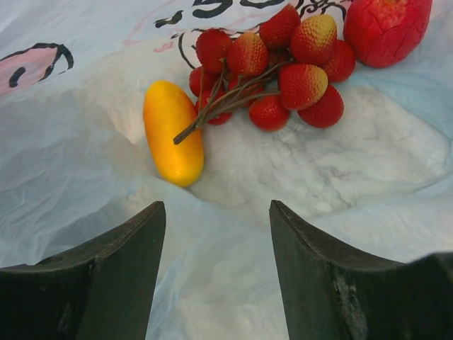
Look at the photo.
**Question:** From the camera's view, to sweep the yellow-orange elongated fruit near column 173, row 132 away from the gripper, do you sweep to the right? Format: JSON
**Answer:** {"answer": "no"}

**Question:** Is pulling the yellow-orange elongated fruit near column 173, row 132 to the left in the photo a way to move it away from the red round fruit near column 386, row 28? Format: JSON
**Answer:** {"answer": "yes"}

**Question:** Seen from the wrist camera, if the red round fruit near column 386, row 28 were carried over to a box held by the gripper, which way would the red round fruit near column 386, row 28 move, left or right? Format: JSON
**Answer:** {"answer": "left"}

